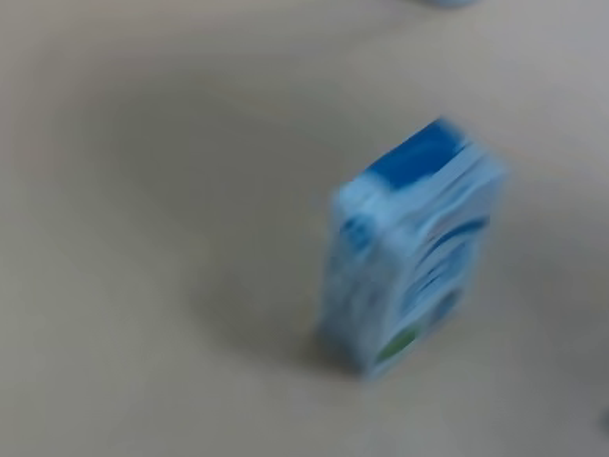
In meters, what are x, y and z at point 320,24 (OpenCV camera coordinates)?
(0.009, -0.124, 0.585)

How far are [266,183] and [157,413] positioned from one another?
14.3 centimetres

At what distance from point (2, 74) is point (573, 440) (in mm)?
366

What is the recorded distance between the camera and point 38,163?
0.515 m

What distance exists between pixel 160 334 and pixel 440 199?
0.522ft

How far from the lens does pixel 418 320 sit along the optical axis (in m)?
0.438

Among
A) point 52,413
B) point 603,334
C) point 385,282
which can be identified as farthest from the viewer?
point 603,334

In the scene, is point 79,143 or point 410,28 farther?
point 410,28

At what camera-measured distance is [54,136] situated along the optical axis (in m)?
0.526

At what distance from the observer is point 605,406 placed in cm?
45.1

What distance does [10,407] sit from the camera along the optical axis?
0.435 m

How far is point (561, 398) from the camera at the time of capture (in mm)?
452

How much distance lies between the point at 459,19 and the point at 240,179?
0.182 meters

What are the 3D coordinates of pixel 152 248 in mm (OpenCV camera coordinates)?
(-78, 10, 488)

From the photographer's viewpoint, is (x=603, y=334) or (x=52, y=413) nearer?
(x=52, y=413)

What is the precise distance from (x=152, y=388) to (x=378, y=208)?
14.5 cm

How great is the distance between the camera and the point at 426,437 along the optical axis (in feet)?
1.434

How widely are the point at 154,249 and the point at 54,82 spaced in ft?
0.427

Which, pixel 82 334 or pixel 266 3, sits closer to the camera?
pixel 82 334

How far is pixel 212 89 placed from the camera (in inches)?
21.70

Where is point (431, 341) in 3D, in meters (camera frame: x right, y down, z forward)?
(0.062, 0.055, 0.465)

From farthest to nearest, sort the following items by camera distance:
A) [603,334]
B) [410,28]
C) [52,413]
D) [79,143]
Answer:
[410,28] > [79,143] > [603,334] > [52,413]

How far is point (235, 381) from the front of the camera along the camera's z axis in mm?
448
